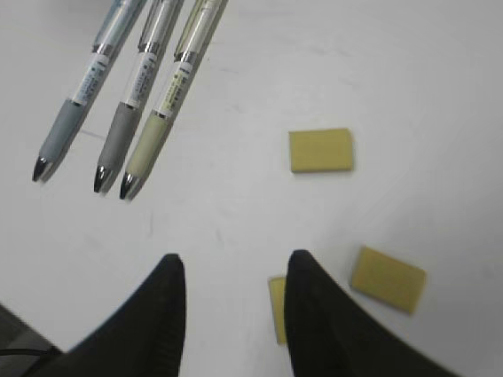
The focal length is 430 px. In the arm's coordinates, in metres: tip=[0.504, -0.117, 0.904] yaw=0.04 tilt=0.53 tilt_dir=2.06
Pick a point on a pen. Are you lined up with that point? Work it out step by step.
Pen: pixel (204, 12)
Going straight down, the gripper lands at: (285, 254)
Gap right in the image ≈ -0.045 m
Gap up in the image ≈ 0.137 m
Image right, in the arm's axes = (cos(yaw), sin(yaw)) = (cos(0.04), sin(0.04)) = (0.999, 0.040)
Image up, in the arm's axes = (-sin(yaw), cos(yaw)) = (-0.040, 0.999)
Move = gap right × image right + gap up × image up = -0.045 × (0.999, 0.040) + 0.137 × (-0.040, 0.999) = (-0.050, 0.135) m
Target = tip + move = (0.504, -0.117) + (-0.050, 0.135) = (0.454, 0.018) m
Distance to move = √((-0.050)² + 0.135²) = 0.144 m
Lined up (within 0.02 m)? 0.144 ≥ 0.02, so no
